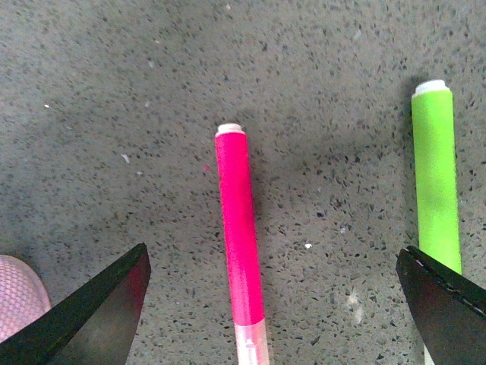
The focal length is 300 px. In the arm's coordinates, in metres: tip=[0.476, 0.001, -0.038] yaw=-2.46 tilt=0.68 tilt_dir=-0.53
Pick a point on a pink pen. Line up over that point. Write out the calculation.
Pink pen: at (231, 146)
Going straight down, the gripper lands at: (286, 242)
Gap right in the image ≈ -0.024 m
Gap up in the image ≈ 0.047 m
Image right, in the arm's axes = (cos(yaw), sin(yaw)) = (cos(-2.46), sin(-2.46)) = (-0.777, -0.630)
Image up, in the arm's axes = (-sin(yaw), cos(yaw)) = (0.630, -0.777)
Move = gap right · image right + gap up · image up = -0.024 · (-0.777, -0.630) + 0.047 · (0.630, -0.777) = (0.048, -0.021) m
Goal = tip + move = (0.476, 0.001) + (0.048, -0.021) = (0.524, -0.020) m
Distance to move = √(0.048² + (-0.021)²) = 0.052 m
Lined up to begin with (within 0.02 m)? 0.052 ≥ 0.02, so no
